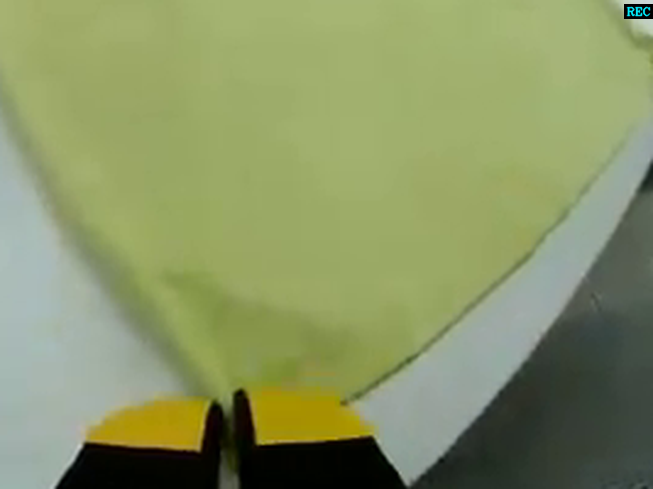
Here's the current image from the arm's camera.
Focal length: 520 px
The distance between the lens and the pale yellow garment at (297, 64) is 16.8cm.
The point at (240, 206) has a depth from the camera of 14.3cm.
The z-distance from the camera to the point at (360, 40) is 18.4cm.
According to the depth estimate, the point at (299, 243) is 14.7cm from the camera.
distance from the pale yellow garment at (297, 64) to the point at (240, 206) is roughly 5.7cm
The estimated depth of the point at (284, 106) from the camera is 16.0cm.
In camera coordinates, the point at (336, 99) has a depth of 17.0cm.
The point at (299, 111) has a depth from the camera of 16.2cm.
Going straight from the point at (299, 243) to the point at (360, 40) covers 8.6cm.
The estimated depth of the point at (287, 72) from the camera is 16.5cm.
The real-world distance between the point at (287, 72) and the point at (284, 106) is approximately 1.4cm.
